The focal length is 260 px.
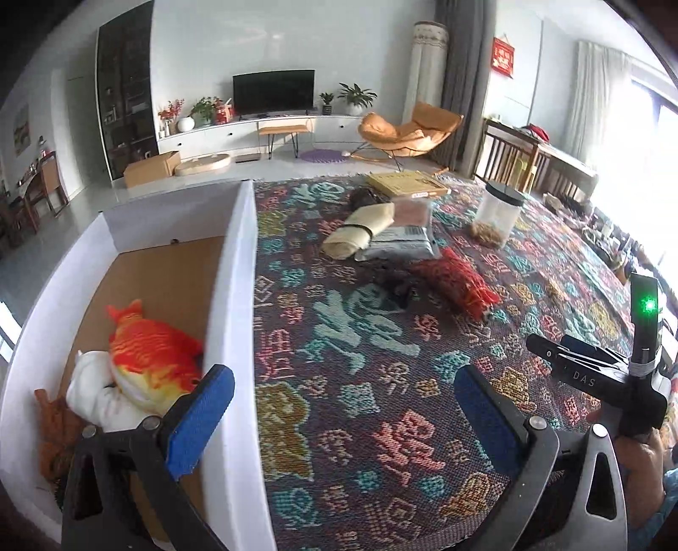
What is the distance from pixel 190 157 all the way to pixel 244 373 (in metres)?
3.016

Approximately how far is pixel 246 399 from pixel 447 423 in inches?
7.56

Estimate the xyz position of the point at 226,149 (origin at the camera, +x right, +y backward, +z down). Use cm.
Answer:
(-125.2, -231.3, -152.5)

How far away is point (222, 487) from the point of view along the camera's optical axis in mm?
99

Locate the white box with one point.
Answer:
[237,297]

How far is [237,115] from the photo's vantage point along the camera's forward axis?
2.183 m

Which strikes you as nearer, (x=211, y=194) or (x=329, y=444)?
(x=329, y=444)

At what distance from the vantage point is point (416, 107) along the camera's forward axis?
2104 millimetres

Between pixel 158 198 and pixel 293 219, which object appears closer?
pixel 158 198

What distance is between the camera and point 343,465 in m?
0.193

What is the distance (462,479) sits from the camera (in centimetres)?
17.9

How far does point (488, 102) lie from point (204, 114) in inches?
115.59

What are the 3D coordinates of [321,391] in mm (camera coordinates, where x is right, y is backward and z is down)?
(-21, -245, 99)

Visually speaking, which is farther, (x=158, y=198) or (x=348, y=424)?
(x=158, y=198)

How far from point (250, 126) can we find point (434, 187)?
8.146 ft

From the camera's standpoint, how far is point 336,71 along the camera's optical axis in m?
2.075

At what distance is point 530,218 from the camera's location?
607mm

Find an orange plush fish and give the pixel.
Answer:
(148, 356)

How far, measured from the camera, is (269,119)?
7.263 ft
